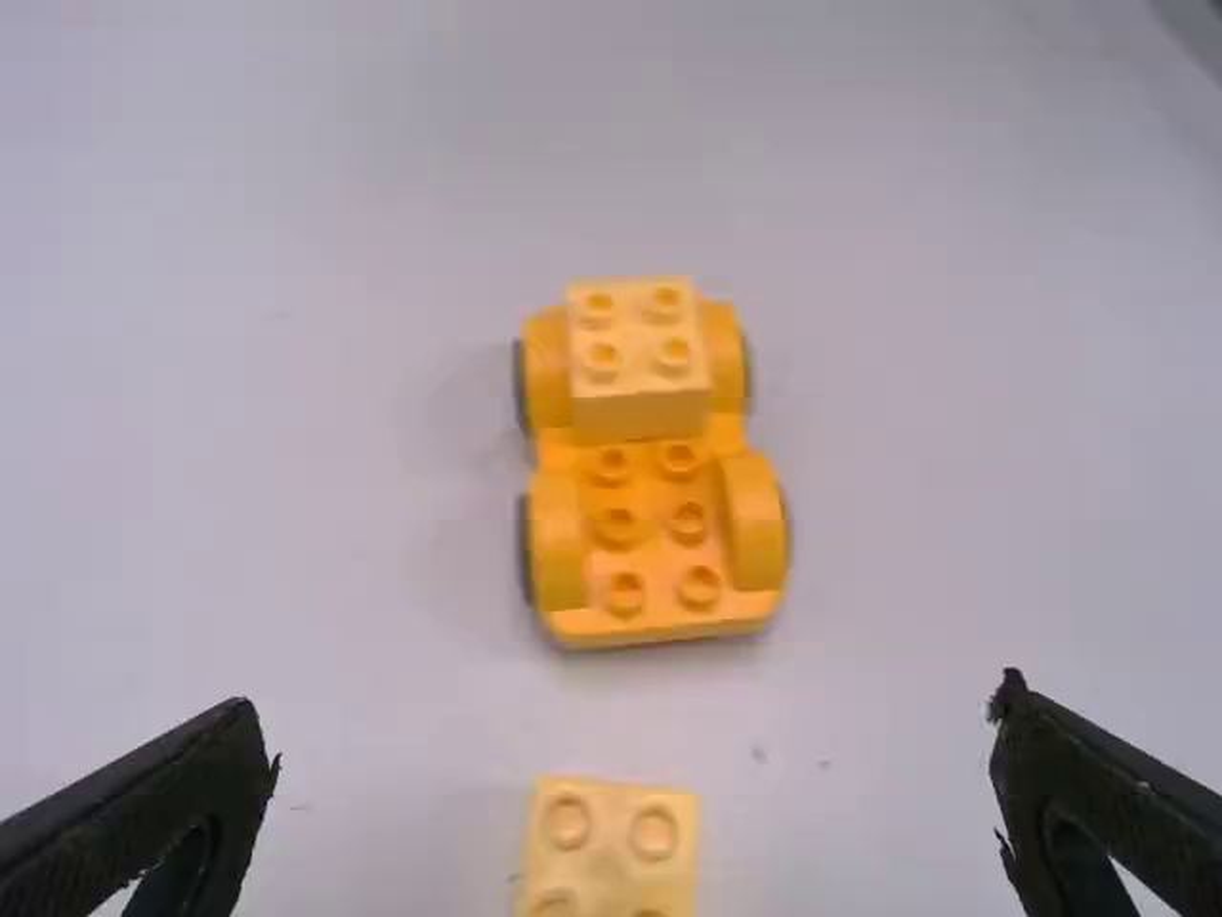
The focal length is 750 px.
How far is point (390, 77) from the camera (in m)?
0.30
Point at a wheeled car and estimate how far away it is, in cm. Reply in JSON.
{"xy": [650, 461], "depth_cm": 17.8}
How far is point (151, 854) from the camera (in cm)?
7.3
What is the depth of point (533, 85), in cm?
30.1
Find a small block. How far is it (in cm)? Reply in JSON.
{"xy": [611, 851], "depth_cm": 13.2}
